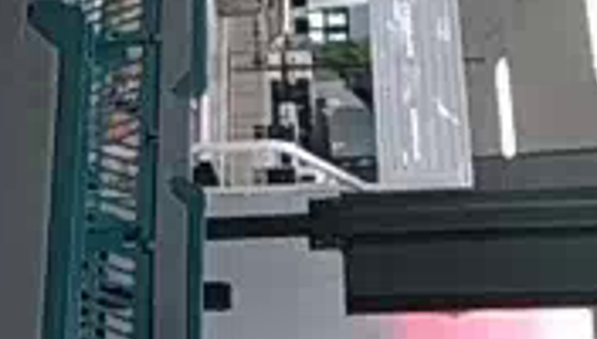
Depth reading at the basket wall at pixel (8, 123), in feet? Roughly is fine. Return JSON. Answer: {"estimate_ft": 1}
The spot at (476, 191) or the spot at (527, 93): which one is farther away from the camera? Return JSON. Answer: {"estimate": "spot at (527, 93)"}
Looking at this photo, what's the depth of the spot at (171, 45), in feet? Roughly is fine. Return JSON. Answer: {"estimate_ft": 2}
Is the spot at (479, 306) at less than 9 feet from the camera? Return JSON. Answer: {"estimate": true}
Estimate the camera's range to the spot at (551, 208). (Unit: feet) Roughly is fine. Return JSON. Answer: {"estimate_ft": 5}
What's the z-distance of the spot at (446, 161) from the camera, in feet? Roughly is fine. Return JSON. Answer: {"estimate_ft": 5}
